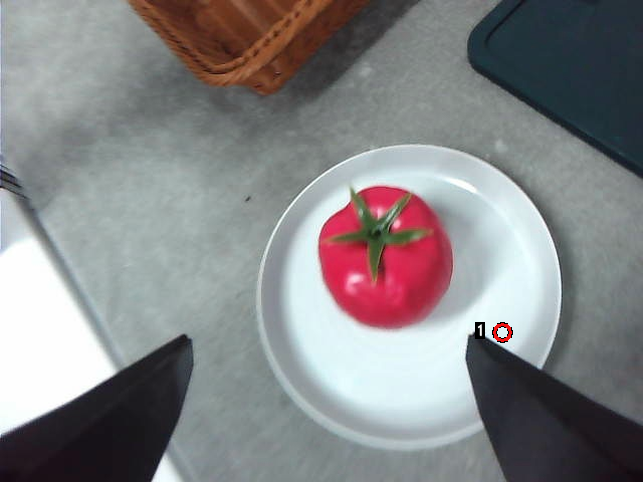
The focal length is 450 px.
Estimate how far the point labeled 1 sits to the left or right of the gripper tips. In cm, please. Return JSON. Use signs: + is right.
{"right_cm": 10.1}
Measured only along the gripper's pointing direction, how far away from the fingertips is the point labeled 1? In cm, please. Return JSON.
{"result_cm": 12.4}
